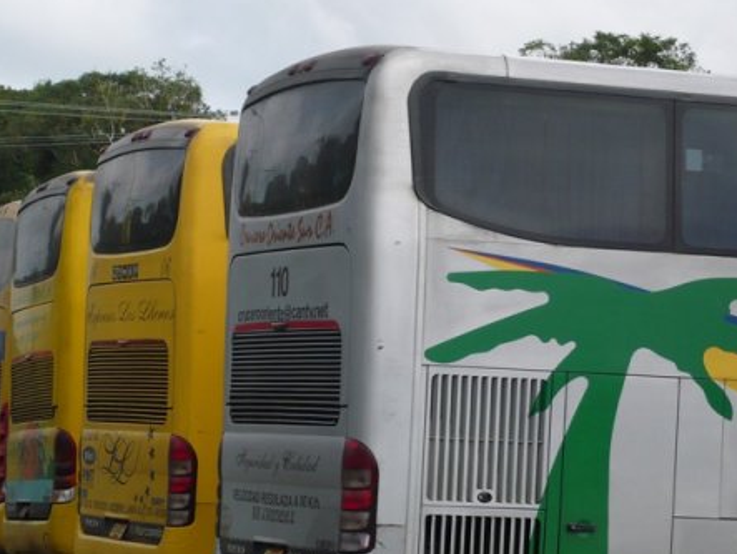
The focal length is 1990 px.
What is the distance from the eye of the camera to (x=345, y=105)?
10.9m

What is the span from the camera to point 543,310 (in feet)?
35.1

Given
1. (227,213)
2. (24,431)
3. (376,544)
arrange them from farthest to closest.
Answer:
(24,431), (227,213), (376,544)

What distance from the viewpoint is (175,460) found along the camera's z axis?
559 inches

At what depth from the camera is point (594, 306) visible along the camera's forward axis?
10795mm

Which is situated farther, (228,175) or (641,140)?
(228,175)

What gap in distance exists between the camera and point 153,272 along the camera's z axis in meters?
15.0

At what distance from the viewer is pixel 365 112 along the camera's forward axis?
34.8 ft

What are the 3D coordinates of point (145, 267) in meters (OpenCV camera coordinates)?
(-1.70, -0.08, 15.11)

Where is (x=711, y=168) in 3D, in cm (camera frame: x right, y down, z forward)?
(192, -61, 1117)

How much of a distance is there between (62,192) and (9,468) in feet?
8.94

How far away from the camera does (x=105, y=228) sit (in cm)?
1601

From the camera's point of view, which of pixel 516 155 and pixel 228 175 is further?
pixel 228 175

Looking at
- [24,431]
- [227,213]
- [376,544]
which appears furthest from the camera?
[24,431]

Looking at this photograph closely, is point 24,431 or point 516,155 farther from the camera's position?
point 24,431

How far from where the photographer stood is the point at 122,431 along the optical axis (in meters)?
15.2

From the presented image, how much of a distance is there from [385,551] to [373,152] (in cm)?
209

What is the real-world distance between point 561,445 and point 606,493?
1.23ft

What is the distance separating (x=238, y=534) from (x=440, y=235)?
7.64 ft

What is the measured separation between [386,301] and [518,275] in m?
0.76

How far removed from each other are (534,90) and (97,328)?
20.1 ft

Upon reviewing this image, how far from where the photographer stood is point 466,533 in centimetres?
1045

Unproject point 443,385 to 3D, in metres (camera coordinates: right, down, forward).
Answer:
(0.40, 0.57, 10.50)
